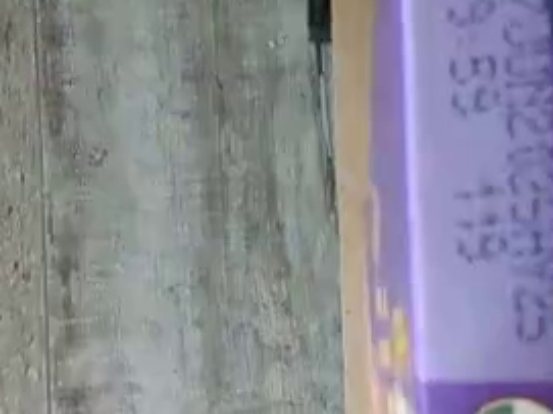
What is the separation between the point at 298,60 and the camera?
38.1 centimetres

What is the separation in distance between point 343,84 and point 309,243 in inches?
3.26

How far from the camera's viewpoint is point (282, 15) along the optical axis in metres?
0.381

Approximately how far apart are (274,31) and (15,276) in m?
0.110

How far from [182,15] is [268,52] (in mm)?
29

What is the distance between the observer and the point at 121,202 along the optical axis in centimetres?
37.9

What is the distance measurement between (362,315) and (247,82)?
0.347 ft

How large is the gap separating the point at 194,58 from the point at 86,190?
2.08 inches

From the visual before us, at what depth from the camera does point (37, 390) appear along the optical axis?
0.376 m

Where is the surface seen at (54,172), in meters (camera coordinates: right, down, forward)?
(-0.068, -0.011, 0.380)

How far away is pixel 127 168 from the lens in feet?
1.245

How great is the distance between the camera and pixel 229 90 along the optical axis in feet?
1.248

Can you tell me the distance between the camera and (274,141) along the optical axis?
1.244ft

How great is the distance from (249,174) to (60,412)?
93 mm

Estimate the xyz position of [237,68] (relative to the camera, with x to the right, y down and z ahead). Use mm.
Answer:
(-12, -43, 381)

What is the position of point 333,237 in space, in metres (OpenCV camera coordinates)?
(0.018, 0.009, 0.377)

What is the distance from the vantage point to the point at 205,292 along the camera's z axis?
37.7 centimetres

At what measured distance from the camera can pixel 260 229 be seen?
37.8 centimetres
